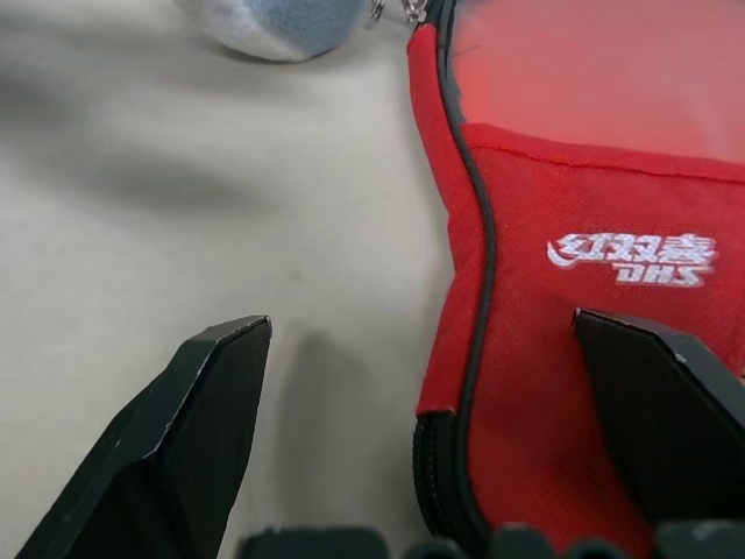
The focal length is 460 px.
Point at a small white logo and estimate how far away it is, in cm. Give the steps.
Position in the image: (631, 260)
Opposite edges: (547, 258), (713, 260)
Size in the image = √((713 - 547)² + (260 - 258)²) = 166 px
True size ≈ 4.0 cm
Distance = focal length · true size / size in the image = 460 · 4.0 / 166 = 11.1 cm
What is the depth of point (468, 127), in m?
0.139
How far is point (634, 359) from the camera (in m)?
0.078
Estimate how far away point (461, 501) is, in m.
0.086
